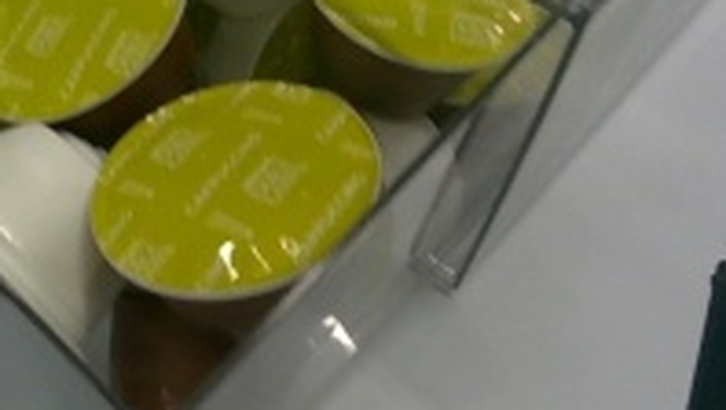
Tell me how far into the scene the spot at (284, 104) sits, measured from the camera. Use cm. I'd say 15.4 centimetres.
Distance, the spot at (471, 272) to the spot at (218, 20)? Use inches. I get 4.0 inches.
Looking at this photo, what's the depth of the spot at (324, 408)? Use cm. 21.3 centimetres, roughly.
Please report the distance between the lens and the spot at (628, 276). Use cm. 24.4 centimetres or so.
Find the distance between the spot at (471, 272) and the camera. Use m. 0.238 metres.
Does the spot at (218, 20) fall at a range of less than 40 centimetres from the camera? yep
